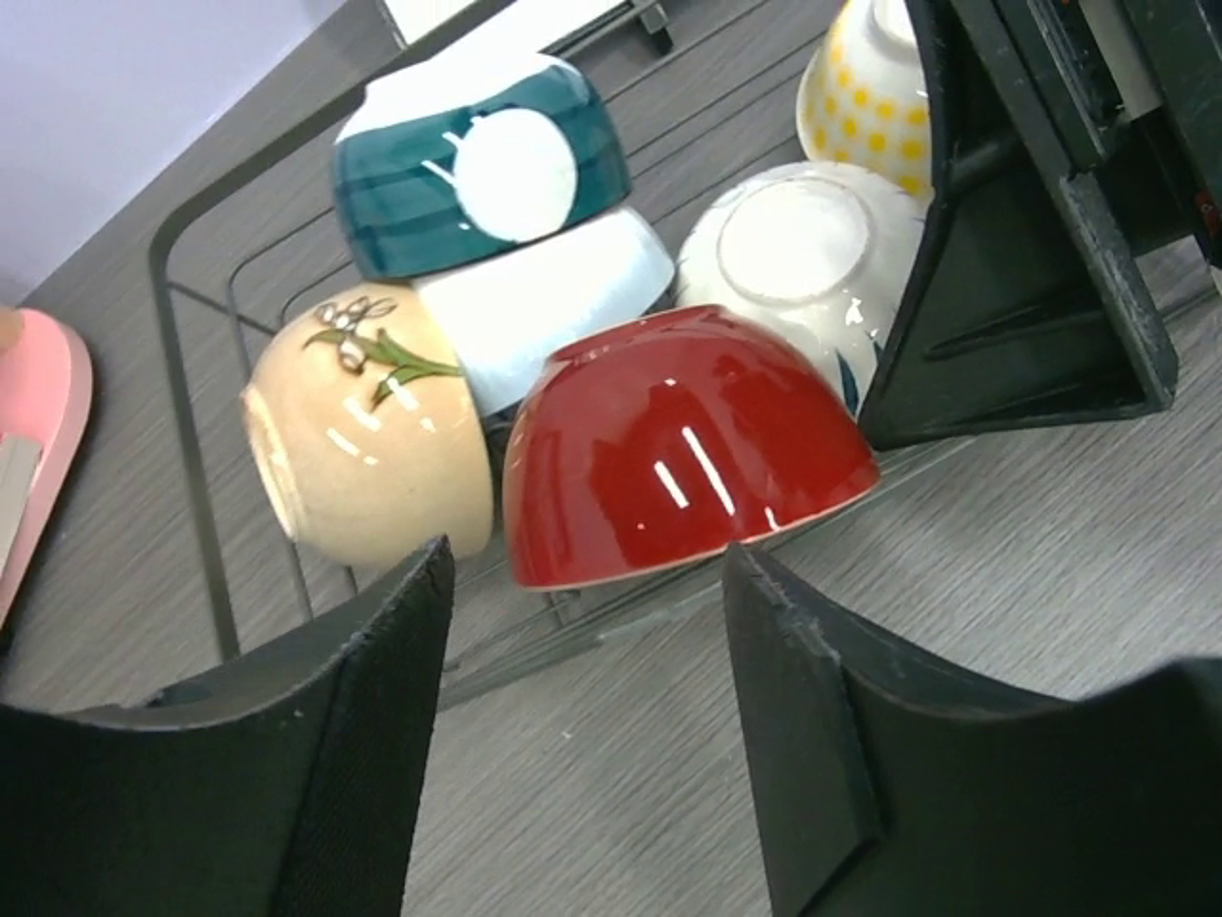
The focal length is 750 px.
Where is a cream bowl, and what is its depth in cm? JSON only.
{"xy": [804, 249], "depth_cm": 26.9}
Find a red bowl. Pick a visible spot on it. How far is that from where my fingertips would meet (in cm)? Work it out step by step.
Where the fingertips would meet: at (595, 554), depth ≈ 14.9 cm
Red bowl: at (676, 438), depth ≈ 19.8 cm
Forward = object depth − fingertip depth = 19.8 − 14.9 = 4.9 cm
Right of the fingertips ≈ 2.0 cm
Down from the fingertips ≈ -2.5 cm
Distance = √(forward² + right² + down²) = √(4.9² + 2.0² + (-2.5)²) = 5.9 cm
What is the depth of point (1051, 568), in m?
0.28
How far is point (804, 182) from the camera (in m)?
0.28
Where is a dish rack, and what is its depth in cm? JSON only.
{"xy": [510, 631], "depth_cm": 33.3}
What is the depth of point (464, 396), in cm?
26.0
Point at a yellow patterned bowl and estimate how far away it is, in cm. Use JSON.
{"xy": [863, 104], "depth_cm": 28.9}
